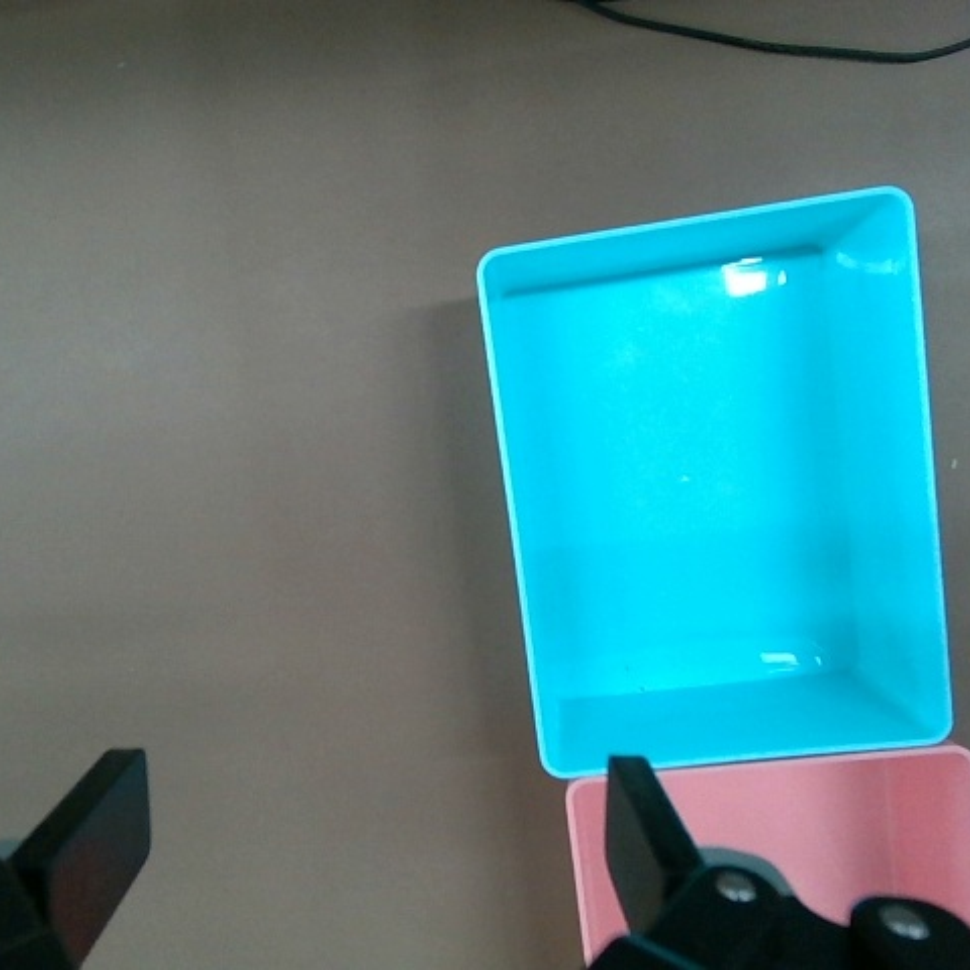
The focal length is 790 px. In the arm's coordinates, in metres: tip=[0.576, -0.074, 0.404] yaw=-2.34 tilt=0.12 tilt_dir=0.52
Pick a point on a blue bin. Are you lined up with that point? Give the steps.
Blue bin: pixel (516, 528)
Where the gripper would land: (479, 523)
Gap right in the image ≈ 0.027 m
Gap up in the image ≈ 0.009 m
Image right, in the arm's axes = (cos(yaw), sin(yaw)) = (cos(-2.34), sin(-2.34)) = (-0.696, -0.718)
Image up, in the arm's axes = (-sin(yaw), cos(yaw)) = (0.718, -0.696)
Move = gap right * image right + gap up * image up = 0.027 * (-0.696, -0.718) + 0.009 * (0.718, -0.696) = (-0.012, -0.026) m
New position = tip + move = (0.576, -0.074) + (-0.012, -0.026) = (0.564, -0.100) m
Length of the move = sqrt((-0.012)^2 + (-0.026)^2) = 0.029 m
Lined up (within 0.02 m)? 0.029 >= 0.02, so no
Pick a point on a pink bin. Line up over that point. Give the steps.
Pink bin: pixel (593, 890)
Where the gripper would land: (479, 523)
Gap right in the image ≈ 0.077 m
Gap up in the image ≈ -0.246 m
Image right, in the arm's axes = (cos(yaw), sin(yaw)) = (cos(-2.34), sin(-2.34)) = (-0.696, -0.718)
Image up, in the arm's axes = (-sin(yaw), cos(yaw)) = (0.718, -0.696)
Move = gap right * image right + gap up * image up = 0.077 * (-0.696, -0.718) + (-0.246) * (0.718, -0.696) = (-0.230, 0.116) m
New position = tip + move = (0.576, -0.074) + (-0.230, 0.116) = (0.346, 0.042) m
Length of the move = sqrt((-0.230)^2 + 0.116^2) = 0.258 m
Lined up before moving (within 0.02 m)? 0.258 >= 0.02, so no
